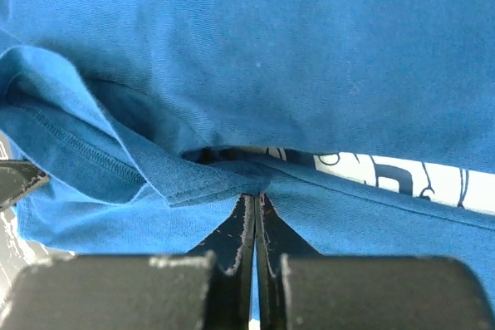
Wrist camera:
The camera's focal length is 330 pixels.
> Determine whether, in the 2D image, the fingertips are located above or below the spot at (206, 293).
above
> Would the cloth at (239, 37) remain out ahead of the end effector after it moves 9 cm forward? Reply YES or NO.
NO
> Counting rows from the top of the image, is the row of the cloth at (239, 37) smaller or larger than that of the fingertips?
smaller
